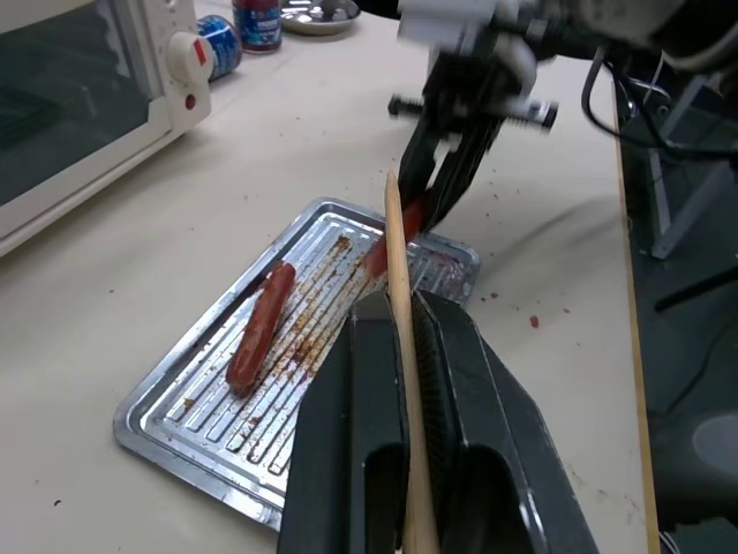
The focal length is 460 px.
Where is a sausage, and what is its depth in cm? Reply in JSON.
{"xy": [251, 351], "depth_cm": 24.9}
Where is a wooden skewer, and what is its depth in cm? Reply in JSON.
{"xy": [421, 508], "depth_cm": 6.6}
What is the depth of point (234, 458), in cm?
21.7
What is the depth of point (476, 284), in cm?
31.9
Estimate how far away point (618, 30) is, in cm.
25.0
